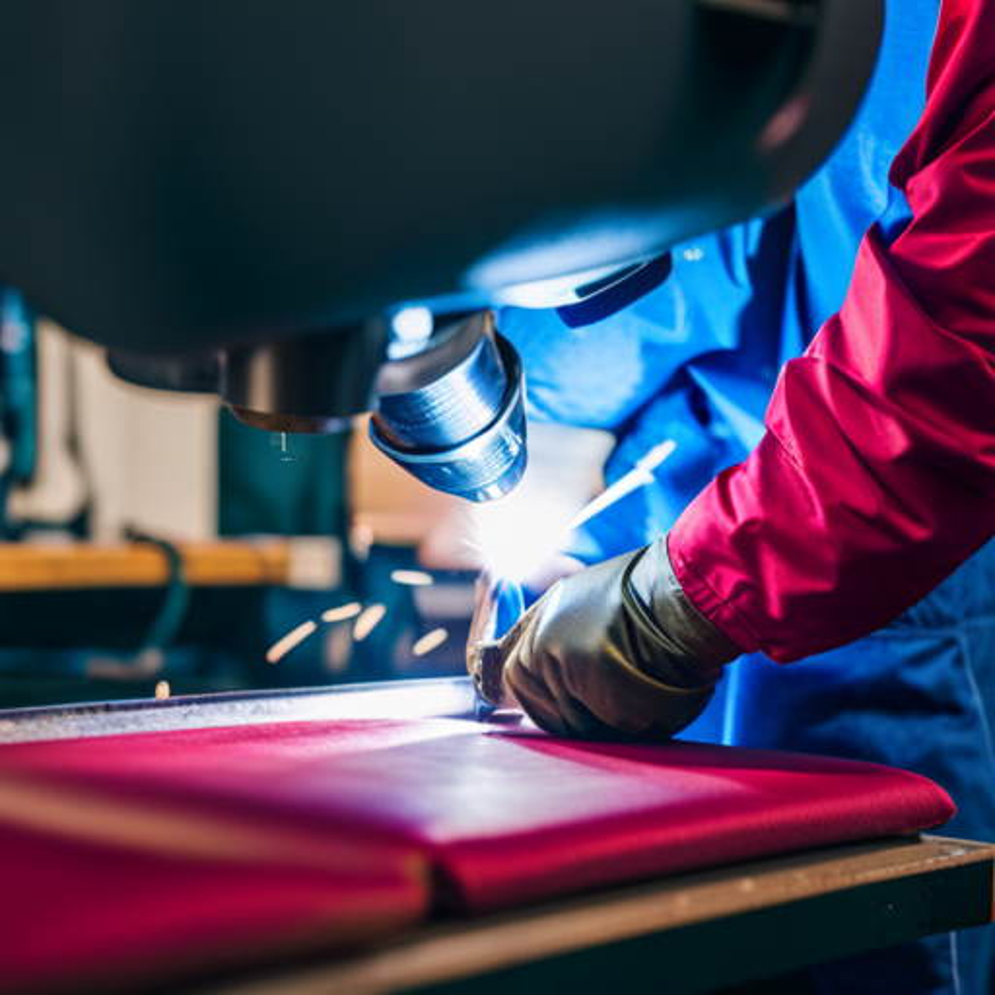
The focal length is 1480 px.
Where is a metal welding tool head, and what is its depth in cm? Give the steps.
Pixel: (455, 412)
Endpoints: (455, 325), (459, 496)
Span in pixels = sqrt((459 - 455)^2 + (496 - 325)^2) = 171 px
True span ≈ 11.9 cm
Distance from the camera = focal length * true span / span in pixels = 1480 * 11.9 / 171 = 103.0 cm
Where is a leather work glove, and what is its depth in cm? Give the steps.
Pixel: (613, 653)
Endpoints: (484, 683), (731, 640)
Span in pixels = sqrt((731 - 484)^2 + (683 - 640)^2) = 251 px
True span ≈ 16.9 cm
Distance from the camera = focal length * true span / span in pixels = 1480 * 16.9 / 251 = 99.6 cm
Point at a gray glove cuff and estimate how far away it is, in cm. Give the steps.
Pixel: (677, 617)
Endpoints: (636, 556), (716, 679)
Span in pixels = sqrt((716 - 636)^2 + (679 - 556)^2) = 147 px
True span ≈ 9.7 cm
Distance from the camera = focal length * true span / span in pixels = 1480 * 9.7 / 147 = 97.7 cm
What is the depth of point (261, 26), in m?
0.582
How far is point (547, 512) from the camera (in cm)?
130.3
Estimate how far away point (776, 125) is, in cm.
61.7
